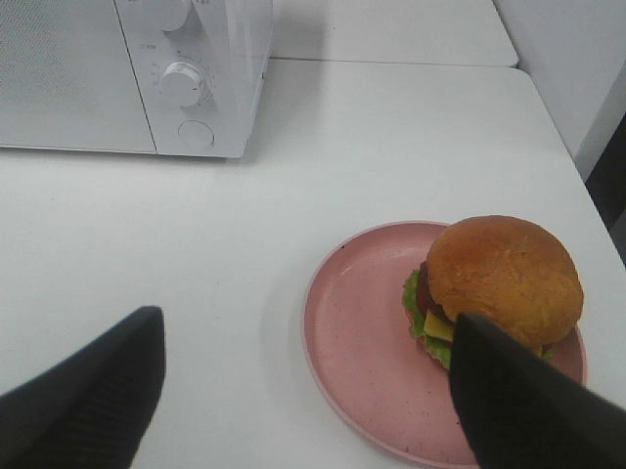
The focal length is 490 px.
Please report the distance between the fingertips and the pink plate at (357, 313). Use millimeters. 279 mm, roughly.
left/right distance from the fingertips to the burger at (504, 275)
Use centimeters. My estimate is 12.4 cm right.
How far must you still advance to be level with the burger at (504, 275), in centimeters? The burger at (504, 275) is 17.3 cm ahead.
